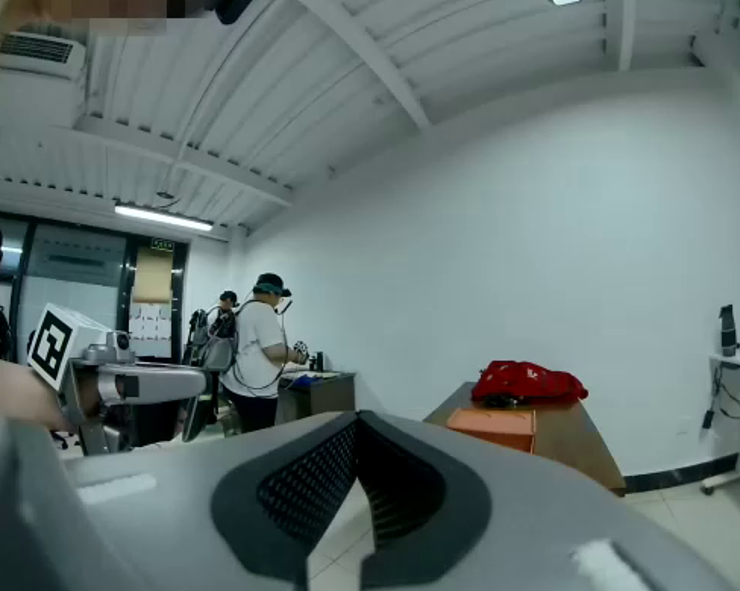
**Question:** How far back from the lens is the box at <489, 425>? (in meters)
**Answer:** 0.544 m

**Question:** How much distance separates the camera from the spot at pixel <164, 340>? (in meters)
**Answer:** 2.589 m

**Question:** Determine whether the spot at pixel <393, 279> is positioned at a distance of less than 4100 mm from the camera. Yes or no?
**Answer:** Yes

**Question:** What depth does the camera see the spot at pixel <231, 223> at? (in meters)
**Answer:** 3.069 m

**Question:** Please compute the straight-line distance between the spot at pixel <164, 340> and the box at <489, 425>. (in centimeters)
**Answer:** 390.0 cm

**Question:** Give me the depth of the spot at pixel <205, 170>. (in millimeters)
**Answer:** 1724 mm

